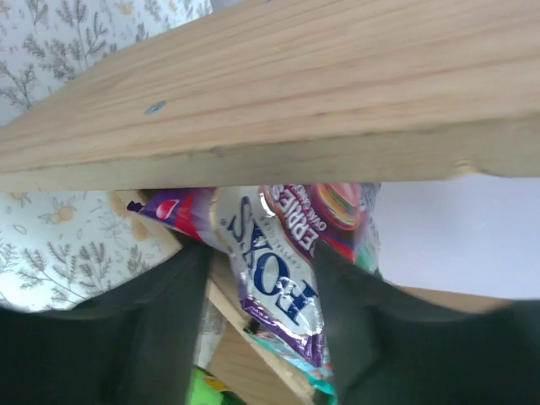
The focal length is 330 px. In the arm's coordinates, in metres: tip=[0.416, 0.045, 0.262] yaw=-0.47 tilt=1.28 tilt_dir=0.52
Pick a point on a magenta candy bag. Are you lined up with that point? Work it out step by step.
Magenta candy bag: pixel (267, 227)
Going straight down, the gripper lands at: (260, 245)
Gap right in the image ≈ -0.008 m (measured in the arm's xy plane; from this camera angle, the point appears right of the landing spot)
Gap up in the image ≈ 0.008 m
Image right, in the arm's axes = (cos(yaw), sin(yaw)) = (cos(-0.47), sin(-0.47)) = (0.892, -0.453)
Image up, in the arm's axes = (-sin(yaw), cos(yaw)) = (0.453, 0.892)
Move = gap right × image right + gap up × image up = -0.008 × (0.892, -0.453) + 0.008 × (0.453, 0.892) = (-0.004, 0.011) m
New position = tip + move = (0.416, 0.045) + (-0.004, 0.011) = (0.412, 0.056) m
Length of the move = √((-0.004)² + 0.011²) = 0.012 m
Lined up (within 0.02 m)? 0.012 < 0.02, so yes
